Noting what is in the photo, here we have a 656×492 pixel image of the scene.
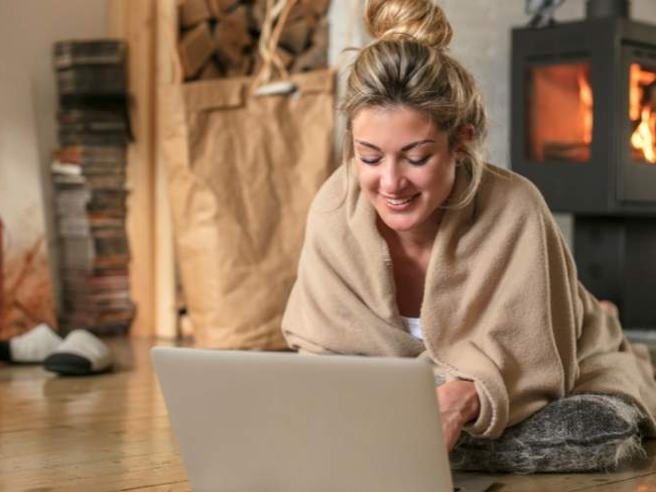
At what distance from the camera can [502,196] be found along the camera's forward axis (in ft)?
5.47

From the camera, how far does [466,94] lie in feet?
5.17

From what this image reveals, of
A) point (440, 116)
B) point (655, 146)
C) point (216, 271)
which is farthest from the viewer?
point (655, 146)

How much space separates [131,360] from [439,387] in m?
1.43

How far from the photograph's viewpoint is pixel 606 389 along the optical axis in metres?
1.77

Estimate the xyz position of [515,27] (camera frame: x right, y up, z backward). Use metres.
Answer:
(0.57, 0.66, -3.57)

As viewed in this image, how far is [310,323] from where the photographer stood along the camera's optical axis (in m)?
1.76

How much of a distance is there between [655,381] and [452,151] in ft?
3.33

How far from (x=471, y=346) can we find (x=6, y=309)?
1.87m

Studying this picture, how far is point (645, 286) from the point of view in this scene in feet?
11.9

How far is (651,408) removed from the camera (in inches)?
82.4

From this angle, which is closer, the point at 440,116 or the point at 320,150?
the point at 440,116

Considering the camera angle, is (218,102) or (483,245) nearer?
(483,245)

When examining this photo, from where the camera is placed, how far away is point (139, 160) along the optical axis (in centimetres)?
338

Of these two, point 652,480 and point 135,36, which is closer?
point 652,480

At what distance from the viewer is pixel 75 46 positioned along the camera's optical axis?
328cm

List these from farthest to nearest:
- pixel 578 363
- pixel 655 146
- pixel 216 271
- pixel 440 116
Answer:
pixel 655 146
pixel 216 271
pixel 578 363
pixel 440 116

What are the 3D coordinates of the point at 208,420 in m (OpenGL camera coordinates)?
(-0.14, -0.21, -1.40)

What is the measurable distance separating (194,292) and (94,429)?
3.67ft

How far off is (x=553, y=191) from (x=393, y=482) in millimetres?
2194

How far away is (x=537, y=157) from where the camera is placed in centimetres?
351

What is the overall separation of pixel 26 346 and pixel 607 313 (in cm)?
140

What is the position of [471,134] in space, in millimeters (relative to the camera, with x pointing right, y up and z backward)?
(197, 152, -1609)
